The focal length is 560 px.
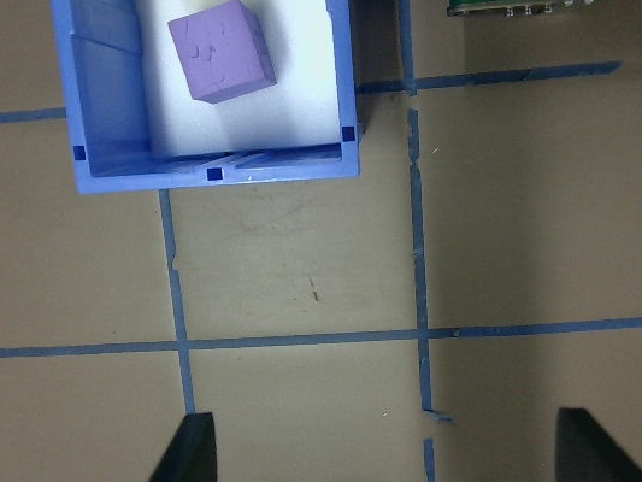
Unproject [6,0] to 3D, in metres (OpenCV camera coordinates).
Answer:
(-0.292, -0.224, 0.520)

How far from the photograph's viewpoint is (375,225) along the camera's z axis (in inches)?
20.80

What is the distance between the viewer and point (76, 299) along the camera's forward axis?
57.9cm

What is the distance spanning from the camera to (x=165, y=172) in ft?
1.322

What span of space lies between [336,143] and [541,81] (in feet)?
0.624

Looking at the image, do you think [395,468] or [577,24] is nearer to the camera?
[577,24]

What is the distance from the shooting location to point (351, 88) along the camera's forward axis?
0.373 m

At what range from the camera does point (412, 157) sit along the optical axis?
20.09 inches

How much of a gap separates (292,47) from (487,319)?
12.25 inches

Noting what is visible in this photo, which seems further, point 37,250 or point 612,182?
point 37,250

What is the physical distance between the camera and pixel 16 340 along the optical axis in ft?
1.956

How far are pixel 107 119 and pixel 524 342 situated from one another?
1.385 ft

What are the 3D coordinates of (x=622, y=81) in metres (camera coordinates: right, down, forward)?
(0.264, -0.140, 0.476)

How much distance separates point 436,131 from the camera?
503 mm

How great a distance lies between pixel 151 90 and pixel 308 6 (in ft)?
0.510

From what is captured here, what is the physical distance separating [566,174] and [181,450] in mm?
465

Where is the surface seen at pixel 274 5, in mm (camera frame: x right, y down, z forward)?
(-40, -199, 466)

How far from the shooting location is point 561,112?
1.599ft

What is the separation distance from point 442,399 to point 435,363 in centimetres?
3.9

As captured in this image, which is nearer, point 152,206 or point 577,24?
point 577,24

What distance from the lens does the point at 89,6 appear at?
406 mm
